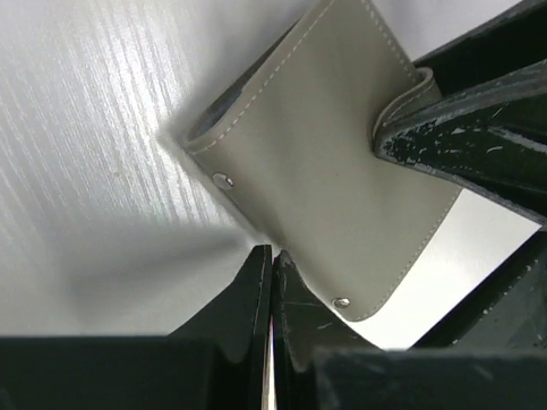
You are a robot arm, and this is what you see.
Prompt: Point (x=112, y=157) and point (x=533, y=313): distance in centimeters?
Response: About 31.7 centimetres apart.

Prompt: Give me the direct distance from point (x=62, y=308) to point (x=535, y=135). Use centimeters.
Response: Somewhere around 14.1 centimetres.

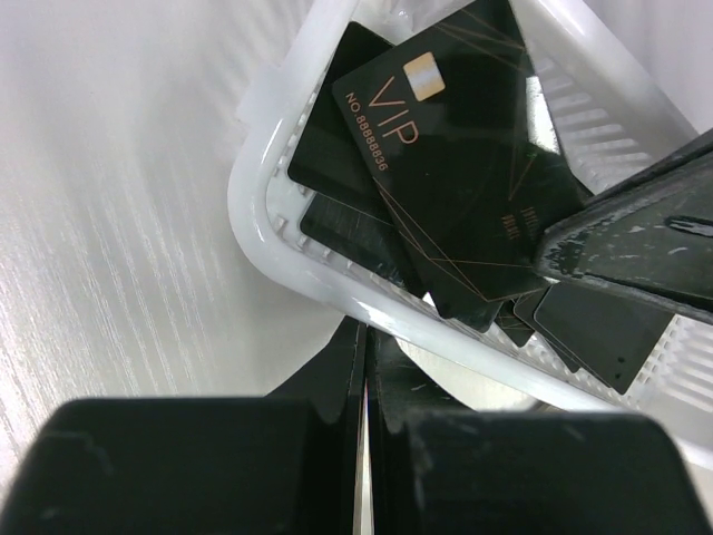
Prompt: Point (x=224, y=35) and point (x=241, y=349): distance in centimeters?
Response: About 9.6 centimetres apart.

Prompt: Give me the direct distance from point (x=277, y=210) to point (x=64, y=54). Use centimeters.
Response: Somewhere around 6.7 centimetres.

